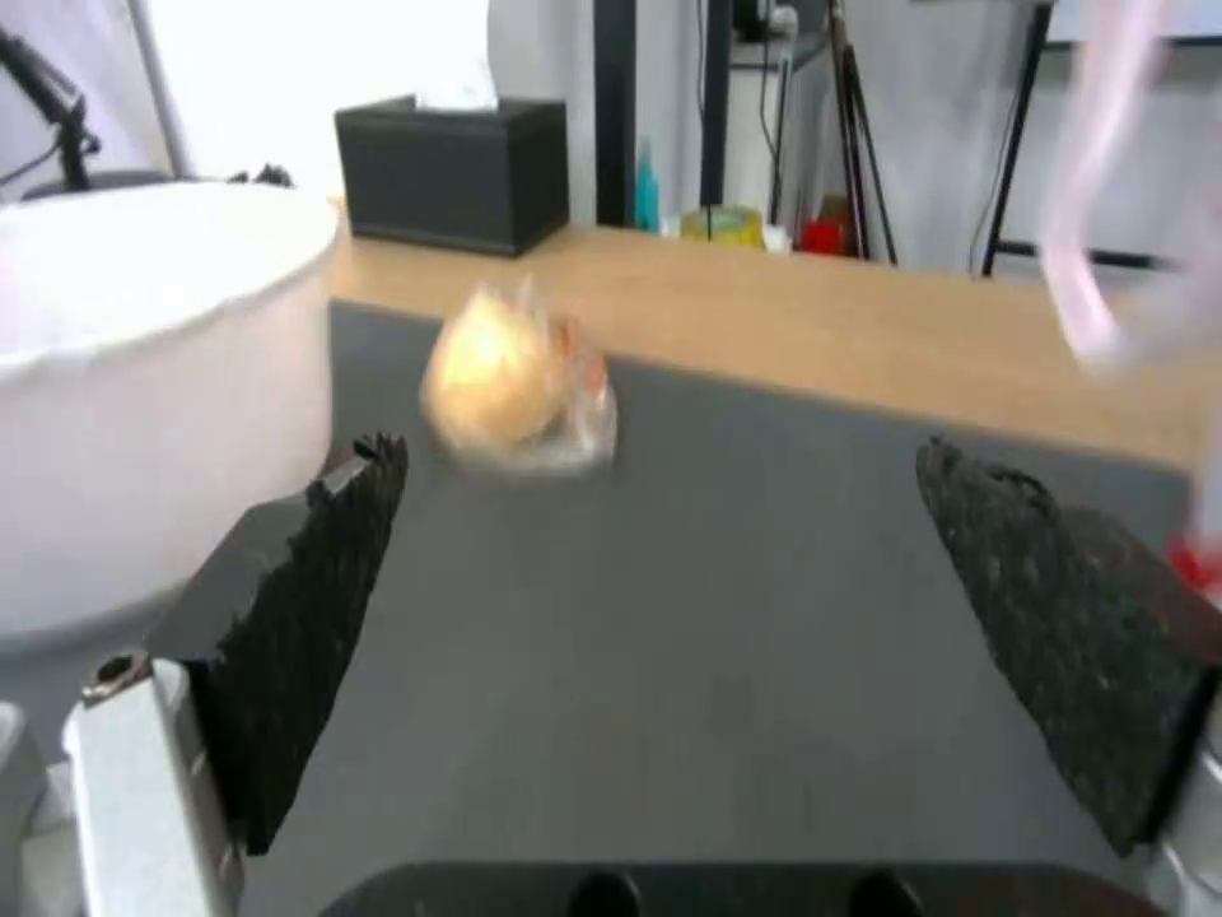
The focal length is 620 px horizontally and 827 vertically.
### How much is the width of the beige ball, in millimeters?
approximately 78 millimeters

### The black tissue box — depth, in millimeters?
approximately 589 millimeters

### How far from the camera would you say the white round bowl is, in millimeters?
approximately 228 millimeters

